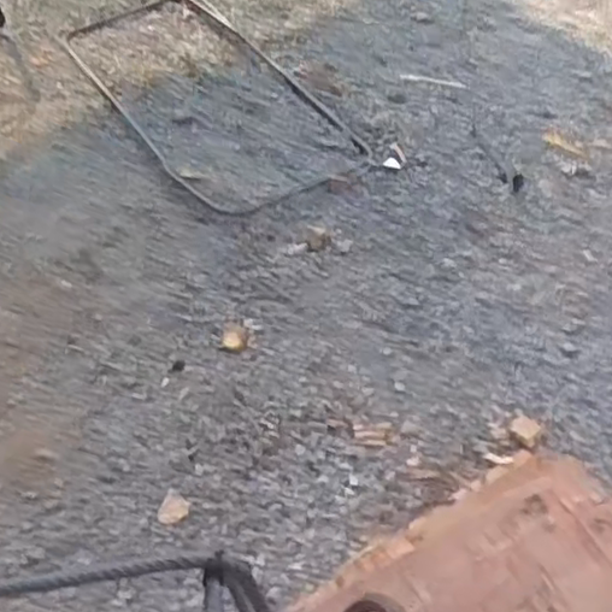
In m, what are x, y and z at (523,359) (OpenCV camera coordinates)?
(0.253, 0.062, 0.952)

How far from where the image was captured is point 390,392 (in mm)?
933

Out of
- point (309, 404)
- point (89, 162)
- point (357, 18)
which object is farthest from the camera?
point (357, 18)

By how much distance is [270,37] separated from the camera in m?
1.413

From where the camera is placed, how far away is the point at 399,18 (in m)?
1.445

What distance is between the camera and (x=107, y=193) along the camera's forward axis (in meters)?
1.203

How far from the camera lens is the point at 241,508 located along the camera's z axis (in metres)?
0.846

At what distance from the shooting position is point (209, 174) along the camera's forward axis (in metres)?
1.207

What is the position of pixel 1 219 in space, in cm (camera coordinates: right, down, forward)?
(-42.8, -12.2, 117.3)

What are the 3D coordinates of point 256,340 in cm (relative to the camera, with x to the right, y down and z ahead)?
(-6.0, 4.1, 100.3)

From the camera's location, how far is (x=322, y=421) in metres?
0.912

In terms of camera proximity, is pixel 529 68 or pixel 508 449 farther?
pixel 529 68

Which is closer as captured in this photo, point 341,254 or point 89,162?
point 341,254

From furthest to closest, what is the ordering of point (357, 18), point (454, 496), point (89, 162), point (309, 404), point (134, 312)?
point (357, 18), point (89, 162), point (134, 312), point (309, 404), point (454, 496)

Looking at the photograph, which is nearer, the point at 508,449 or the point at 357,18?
the point at 508,449

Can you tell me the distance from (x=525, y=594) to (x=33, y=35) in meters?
1.251

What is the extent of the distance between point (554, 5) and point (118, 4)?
2.647 feet

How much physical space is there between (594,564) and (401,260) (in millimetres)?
458

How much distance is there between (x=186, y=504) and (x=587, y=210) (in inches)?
26.45

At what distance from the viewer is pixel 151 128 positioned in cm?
128.1

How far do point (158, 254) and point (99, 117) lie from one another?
0.322 meters

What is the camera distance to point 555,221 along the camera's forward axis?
43.92 inches

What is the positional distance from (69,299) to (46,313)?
34mm
